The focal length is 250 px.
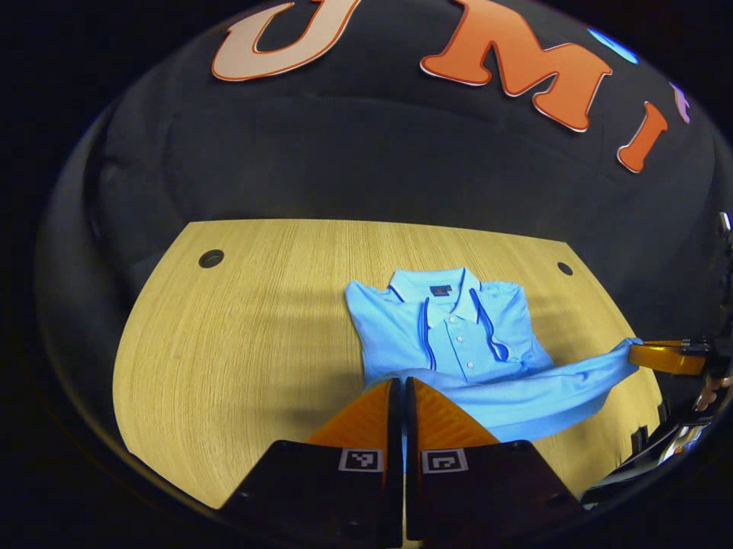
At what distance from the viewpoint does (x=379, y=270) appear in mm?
448

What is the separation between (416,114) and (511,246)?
0.44 m

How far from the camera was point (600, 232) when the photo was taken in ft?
1.65

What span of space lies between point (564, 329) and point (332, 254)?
49.3cm

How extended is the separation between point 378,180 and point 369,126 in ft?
0.43

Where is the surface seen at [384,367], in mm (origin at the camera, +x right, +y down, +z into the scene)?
(20, 133, 286)

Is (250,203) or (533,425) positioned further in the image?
(250,203)

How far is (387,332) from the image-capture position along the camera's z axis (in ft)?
1.09

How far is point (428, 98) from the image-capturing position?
0.959 feet

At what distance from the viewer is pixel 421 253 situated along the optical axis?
0.49 m

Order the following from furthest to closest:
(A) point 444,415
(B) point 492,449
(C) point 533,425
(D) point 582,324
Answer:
1. (D) point 582,324
2. (C) point 533,425
3. (A) point 444,415
4. (B) point 492,449

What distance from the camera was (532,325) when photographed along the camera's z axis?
0.36 meters

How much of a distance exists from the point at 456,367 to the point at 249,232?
51.6cm

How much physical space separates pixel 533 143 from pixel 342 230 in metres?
0.46

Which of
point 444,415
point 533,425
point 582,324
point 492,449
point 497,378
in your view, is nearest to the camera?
point 492,449

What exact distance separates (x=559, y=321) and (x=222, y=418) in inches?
23.54

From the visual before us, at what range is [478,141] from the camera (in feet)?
1.13

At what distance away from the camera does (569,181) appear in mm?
383

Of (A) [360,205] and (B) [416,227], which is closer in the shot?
(A) [360,205]

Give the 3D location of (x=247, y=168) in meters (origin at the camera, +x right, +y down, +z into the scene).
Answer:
(-0.249, -0.238, 0.407)

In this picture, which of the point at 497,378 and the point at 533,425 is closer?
the point at 533,425

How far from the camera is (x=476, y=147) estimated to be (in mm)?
357

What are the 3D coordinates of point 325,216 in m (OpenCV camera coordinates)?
(-0.095, -0.149, 0.535)
